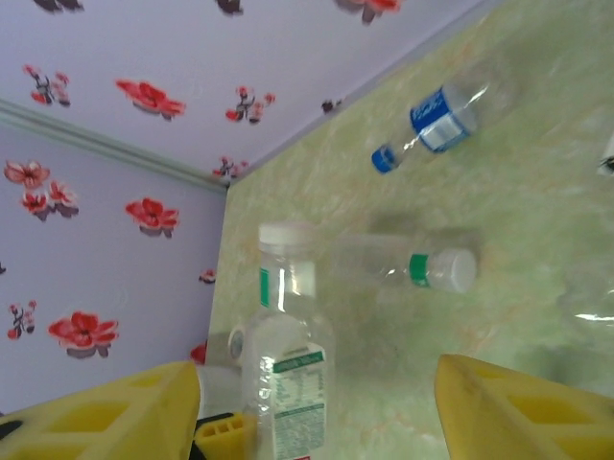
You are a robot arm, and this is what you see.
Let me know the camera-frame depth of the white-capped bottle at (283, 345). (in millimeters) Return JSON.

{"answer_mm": 251}

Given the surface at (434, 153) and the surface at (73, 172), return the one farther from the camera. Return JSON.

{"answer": "surface at (73, 172)"}

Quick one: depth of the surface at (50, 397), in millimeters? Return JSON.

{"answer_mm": 658}

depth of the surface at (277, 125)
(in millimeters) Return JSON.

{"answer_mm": 707}

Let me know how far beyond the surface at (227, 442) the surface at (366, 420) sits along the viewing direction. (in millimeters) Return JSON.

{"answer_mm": 116}

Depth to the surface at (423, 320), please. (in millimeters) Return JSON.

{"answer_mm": 385}

